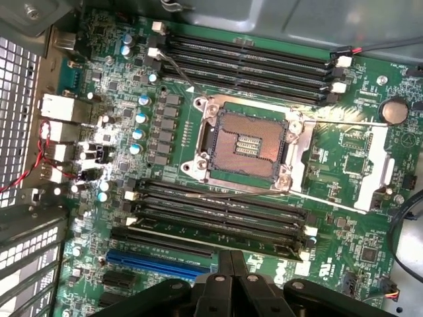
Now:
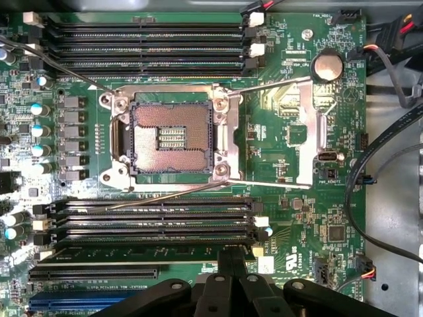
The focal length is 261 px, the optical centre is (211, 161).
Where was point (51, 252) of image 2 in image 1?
[135, 219]
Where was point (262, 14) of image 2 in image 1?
[350, 58]
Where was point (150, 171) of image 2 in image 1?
[224, 169]
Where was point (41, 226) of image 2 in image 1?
[131, 196]
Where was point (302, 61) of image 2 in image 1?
[372, 102]
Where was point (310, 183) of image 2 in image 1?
[367, 210]
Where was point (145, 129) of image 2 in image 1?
[227, 134]
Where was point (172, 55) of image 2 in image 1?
[262, 76]
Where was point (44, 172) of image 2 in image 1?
[138, 152]
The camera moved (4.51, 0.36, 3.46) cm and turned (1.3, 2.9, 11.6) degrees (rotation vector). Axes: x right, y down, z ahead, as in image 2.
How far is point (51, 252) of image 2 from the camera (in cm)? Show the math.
Same point in image 1: (135, 219)
Lens distortion: small
Without the rotation = (135, 219) rotated by (-1.3, -2.9, -11.6) degrees = (134, 242)
Disparity in x = 134 - 51 = 83 px
Pixels from centre = 134 - 211 = -77 px
Depth = (focal length * move right - pixels from centre * move ahead) / disparity = (261 * 4.51 - (-77) * 3.46) / 83 = (1177.11 - (-266.42)) / 83 = 1443.53 / 83 = 17.4 cm
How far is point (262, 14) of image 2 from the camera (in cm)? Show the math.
Same point in image 1: (350, 58)
Lens distortion: small
Without the rotation = (350, 58) rotated by (-1.3, -2.9, -11.6) degrees = (310, 43)
Disparity in x = 310 - 262 = 48 px
Pixels from centre = 310 - 211 = 99 px
Depth = (focal length * move right - pixels from centre * move ahead) / disparity = (261 * 4.51 - 99 * 3.46) / 48 = (1177.11 - 342.54) / 48 = 834.57 / 48 = 17.4 cm
